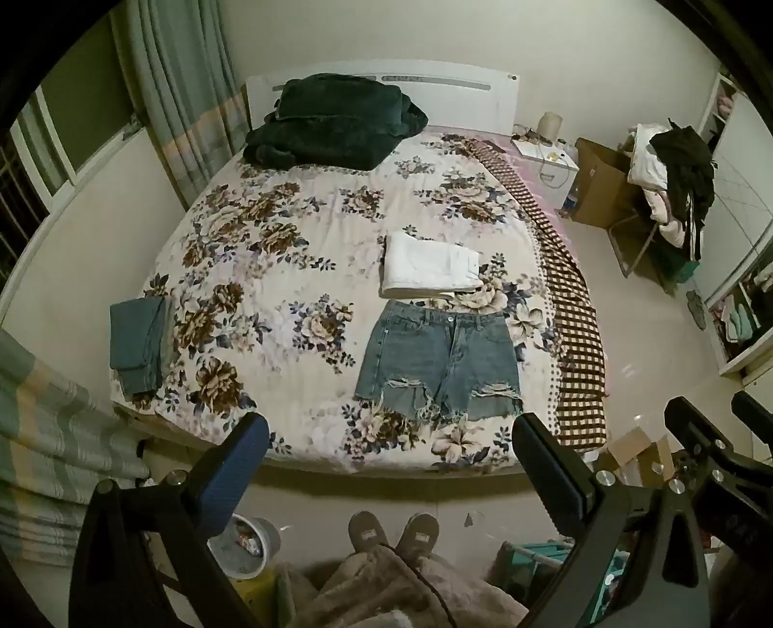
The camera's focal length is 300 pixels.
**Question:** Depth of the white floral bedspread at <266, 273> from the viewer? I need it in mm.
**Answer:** 1038mm.

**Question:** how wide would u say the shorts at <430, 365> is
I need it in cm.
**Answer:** 47.2cm.

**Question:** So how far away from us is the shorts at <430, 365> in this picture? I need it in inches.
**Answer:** 33.9in.

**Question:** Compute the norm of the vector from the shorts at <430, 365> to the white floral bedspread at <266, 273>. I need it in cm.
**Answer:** 68.2cm.

